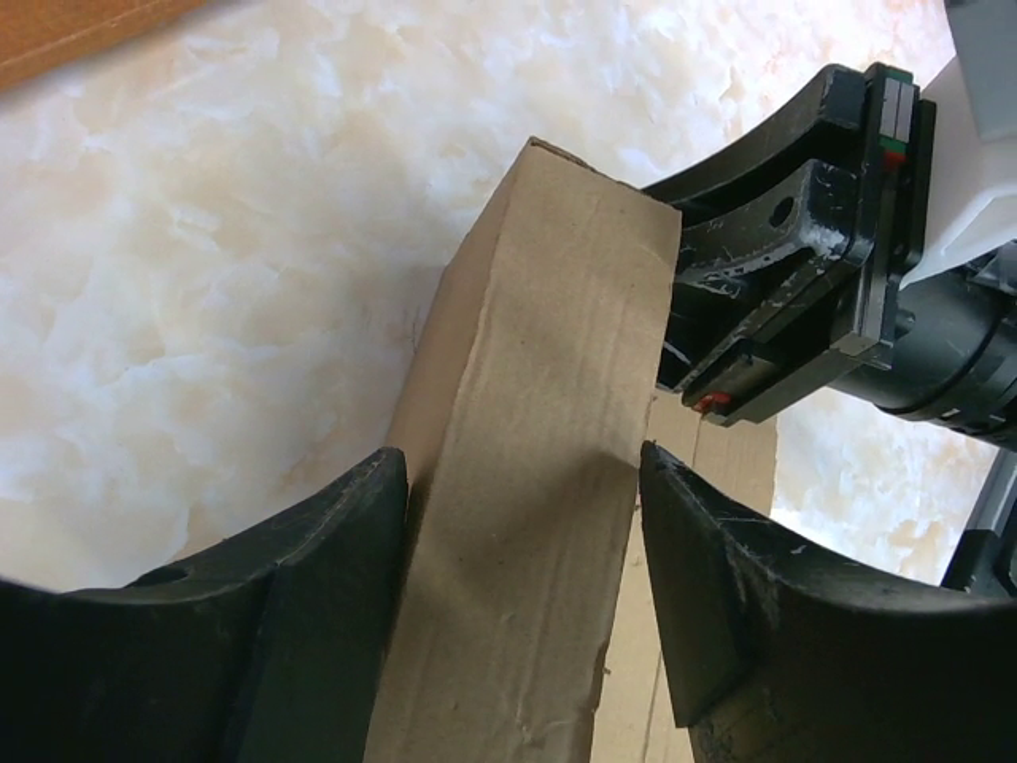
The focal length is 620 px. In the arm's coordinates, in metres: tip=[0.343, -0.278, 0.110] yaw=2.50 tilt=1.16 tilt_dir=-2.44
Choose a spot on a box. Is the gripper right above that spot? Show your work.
Box: pixel (520, 420)
Going straight down, the gripper lands at: (520, 462)
Gap right in the image ≈ -0.001 m
Gap up in the image ≈ 0.010 m
Image right, in the arm's axes = (cos(yaw), sin(yaw)) = (cos(2.50), sin(2.50)) = (-0.801, 0.598)
Image up, in the arm's axes = (-sin(yaw), cos(yaw)) = (-0.598, -0.801)
Move = gap right × image right + gap up × image up = -0.001 × (-0.801, 0.598) + 0.010 × (-0.598, -0.801) = (-0.005, -0.009) m
New position = tip + move = (0.343, -0.278) + (-0.005, -0.009) = (0.338, -0.287) m
Length of the move = √((-0.005)² + (-0.009)²) = 0.010 m
Lined up (within 0.02 m)? 0.010 < 0.02, so yes
